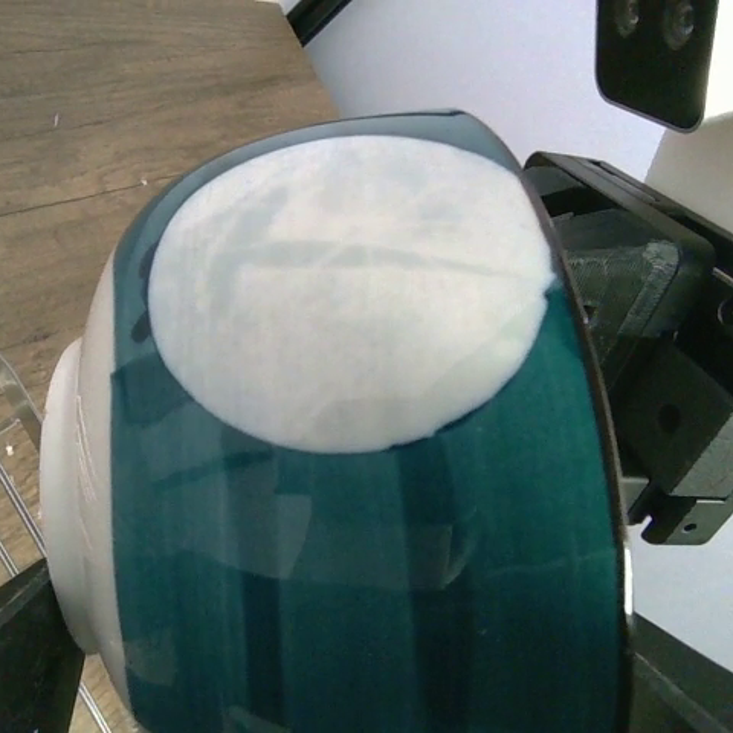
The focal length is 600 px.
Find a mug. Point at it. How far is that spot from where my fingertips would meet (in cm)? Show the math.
Where the fingertips would meet: at (291, 589), depth ~ 9.5 cm
Mug: at (330, 497), depth ~ 5.7 cm
Ahead = object depth - fingertip depth = 5.7 - 9.5 = -3.8 cm
Right of the fingertips ~ 0.4 cm
Down from the fingertips ~ -2.3 cm
Total distance = sqrt(ahead**2 + right**2 + down**2) = sqrt((-3.8)**2 + 0.4**2 + (-2.3)**2) = 4.5 cm
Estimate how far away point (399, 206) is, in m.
0.064
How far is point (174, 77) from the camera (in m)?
0.484
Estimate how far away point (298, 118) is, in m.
0.590
